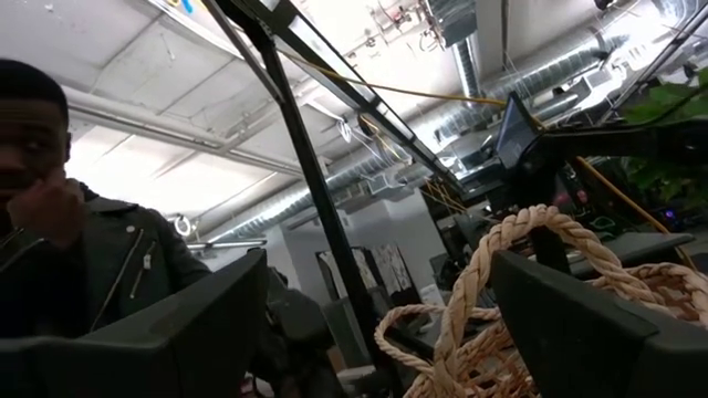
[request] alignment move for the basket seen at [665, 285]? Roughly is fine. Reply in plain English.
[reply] Centering the claw on the basket seen at [665, 285] means moving it 23 cm to the right and 10 cm down.
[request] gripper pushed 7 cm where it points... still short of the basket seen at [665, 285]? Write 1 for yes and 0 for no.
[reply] 1
